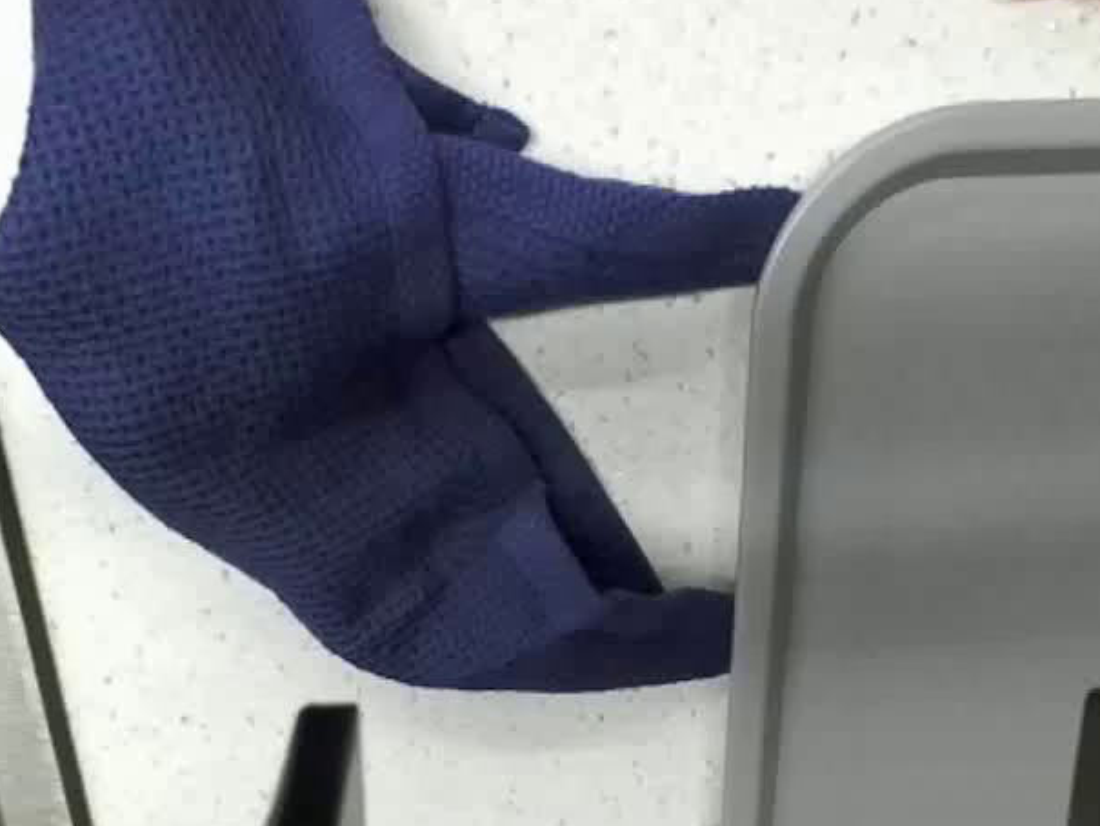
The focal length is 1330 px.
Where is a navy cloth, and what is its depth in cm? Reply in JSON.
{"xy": [284, 217], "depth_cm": 31.8}
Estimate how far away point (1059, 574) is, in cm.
41.3
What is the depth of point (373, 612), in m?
0.382
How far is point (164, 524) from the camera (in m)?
0.366
